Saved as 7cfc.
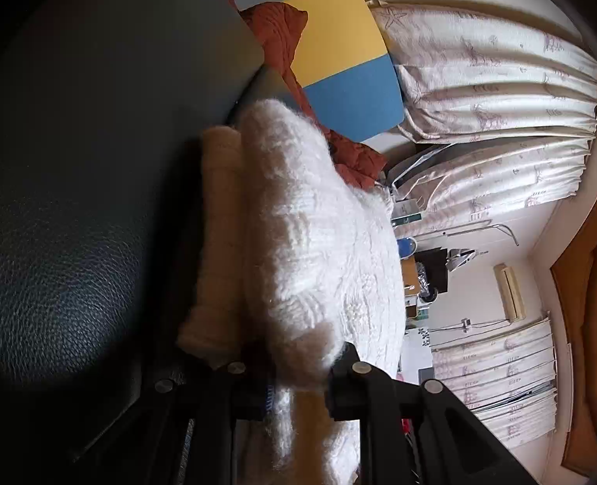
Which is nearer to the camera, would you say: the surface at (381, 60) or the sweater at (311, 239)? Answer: The sweater at (311, 239).
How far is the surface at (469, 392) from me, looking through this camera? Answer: About 74.7 inches.
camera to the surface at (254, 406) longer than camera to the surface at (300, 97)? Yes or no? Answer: No.
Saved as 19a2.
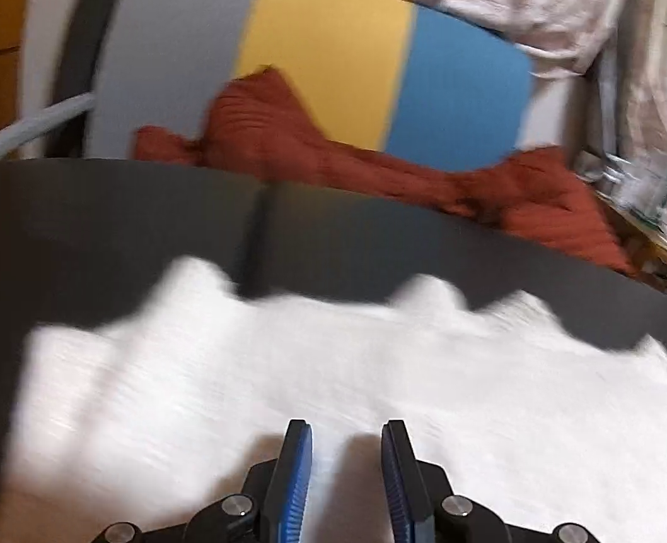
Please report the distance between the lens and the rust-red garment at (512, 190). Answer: About 18.5 inches.
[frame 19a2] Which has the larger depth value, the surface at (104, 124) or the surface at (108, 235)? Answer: The surface at (104, 124).
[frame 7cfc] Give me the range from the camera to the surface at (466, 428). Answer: About 1.7 inches.
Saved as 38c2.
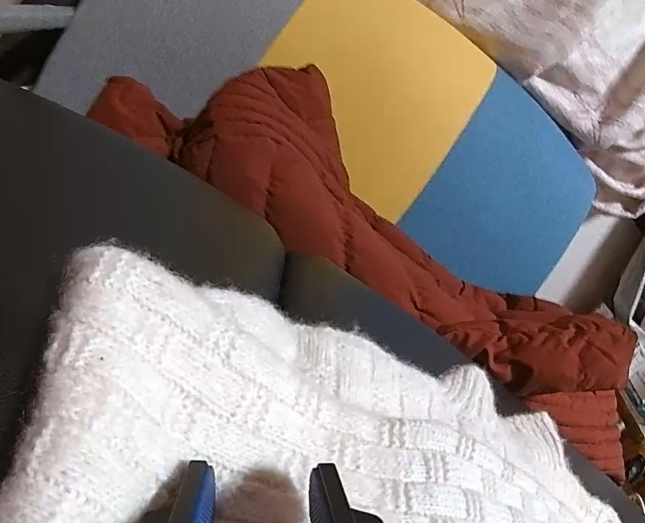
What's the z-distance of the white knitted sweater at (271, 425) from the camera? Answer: About 5.7 inches.
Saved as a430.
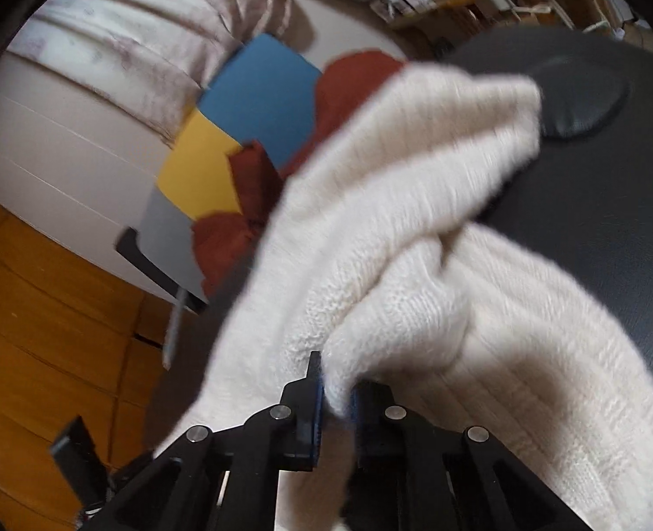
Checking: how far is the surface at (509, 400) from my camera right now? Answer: About 3.2 inches.
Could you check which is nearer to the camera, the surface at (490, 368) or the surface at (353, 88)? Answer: The surface at (490, 368).
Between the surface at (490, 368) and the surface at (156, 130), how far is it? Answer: About 52.5 inches.
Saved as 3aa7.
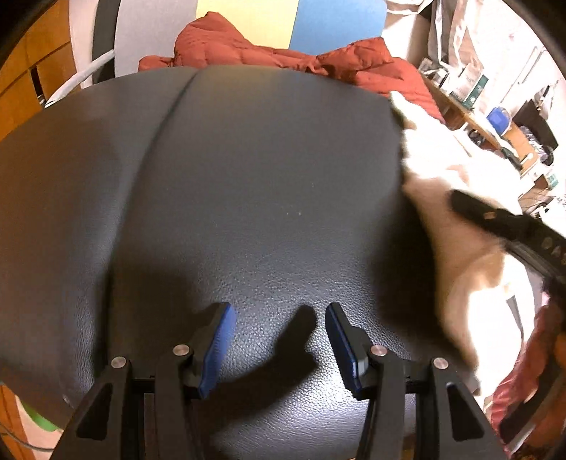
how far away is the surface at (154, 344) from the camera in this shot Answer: About 4.1 inches.
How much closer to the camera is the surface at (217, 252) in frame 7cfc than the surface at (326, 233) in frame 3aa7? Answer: 2.0 inches.
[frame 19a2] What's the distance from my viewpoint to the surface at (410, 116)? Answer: About 35.2 inches.
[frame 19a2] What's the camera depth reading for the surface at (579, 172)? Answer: About 47.2 inches.
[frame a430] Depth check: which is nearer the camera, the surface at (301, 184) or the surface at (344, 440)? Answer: The surface at (344, 440).
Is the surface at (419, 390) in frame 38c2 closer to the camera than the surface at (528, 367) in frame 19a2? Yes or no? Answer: No.
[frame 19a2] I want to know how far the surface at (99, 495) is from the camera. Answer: About 3.4 inches.
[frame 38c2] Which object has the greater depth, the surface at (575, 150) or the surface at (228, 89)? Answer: The surface at (575, 150).
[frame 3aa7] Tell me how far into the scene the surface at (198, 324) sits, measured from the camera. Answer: About 4.6 inches.
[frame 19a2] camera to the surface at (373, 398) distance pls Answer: About 5.6 inches.
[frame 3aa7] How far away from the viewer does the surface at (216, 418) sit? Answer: About 3.5 inches.
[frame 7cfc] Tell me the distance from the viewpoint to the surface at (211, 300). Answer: About 4.2 inches.
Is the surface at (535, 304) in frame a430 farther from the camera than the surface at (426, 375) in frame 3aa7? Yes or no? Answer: Yes.
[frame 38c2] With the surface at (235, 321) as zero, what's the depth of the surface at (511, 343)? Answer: About 9.6 inches.
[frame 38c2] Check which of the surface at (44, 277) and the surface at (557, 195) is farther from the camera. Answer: The surface at (557, 195).
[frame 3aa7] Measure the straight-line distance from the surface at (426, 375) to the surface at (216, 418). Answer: About 4.5 inches.
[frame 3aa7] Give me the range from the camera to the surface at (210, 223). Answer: About 6.1 inches.
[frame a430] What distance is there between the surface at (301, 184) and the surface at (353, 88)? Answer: About 14.8 inches.
